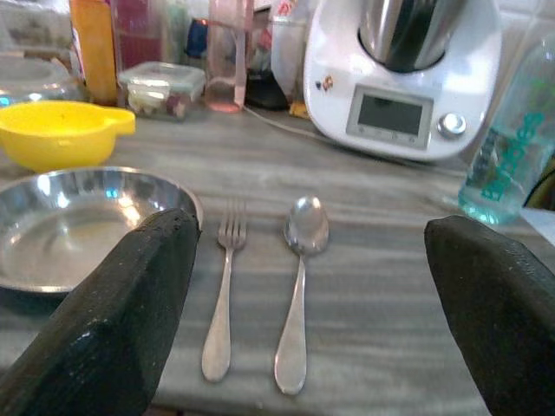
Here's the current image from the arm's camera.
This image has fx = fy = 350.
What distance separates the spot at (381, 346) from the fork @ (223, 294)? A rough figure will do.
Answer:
12 cm
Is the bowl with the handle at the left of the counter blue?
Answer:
No, the bowl with the handle is yellow.
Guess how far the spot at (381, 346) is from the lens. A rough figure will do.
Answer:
24 cm
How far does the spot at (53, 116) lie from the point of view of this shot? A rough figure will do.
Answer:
38 cm
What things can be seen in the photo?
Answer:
fork, spoon, metal bowl, yellow bowl, white kitchen appliance, clear bottle, plastic container, gripper fingers
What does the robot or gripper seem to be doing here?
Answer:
It seems to be reaching over a kitchen counter, perhaps to pick up or arrange cutlery and dishes.
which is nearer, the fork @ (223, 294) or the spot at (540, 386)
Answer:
the spot at (540, 386)
